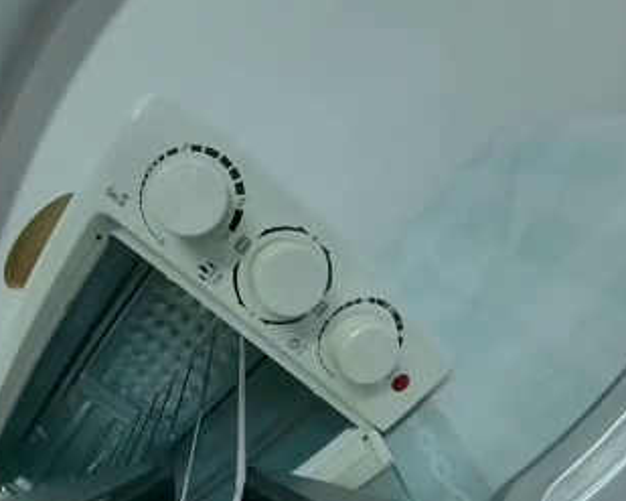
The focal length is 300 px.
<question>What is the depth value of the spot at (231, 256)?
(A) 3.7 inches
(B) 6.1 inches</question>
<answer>B</answer>
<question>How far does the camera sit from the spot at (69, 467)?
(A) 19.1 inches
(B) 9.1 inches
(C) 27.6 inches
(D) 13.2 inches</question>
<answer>B</answer>
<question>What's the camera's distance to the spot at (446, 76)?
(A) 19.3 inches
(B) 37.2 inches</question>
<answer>A</answer>
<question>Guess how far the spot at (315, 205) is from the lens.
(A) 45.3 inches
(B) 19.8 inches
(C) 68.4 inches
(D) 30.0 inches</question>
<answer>B</answer>
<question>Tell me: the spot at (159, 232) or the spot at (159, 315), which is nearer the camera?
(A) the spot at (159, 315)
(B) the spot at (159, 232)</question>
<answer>B</answer>
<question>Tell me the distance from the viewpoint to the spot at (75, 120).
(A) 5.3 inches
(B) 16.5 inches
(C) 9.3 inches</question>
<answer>B</answer>
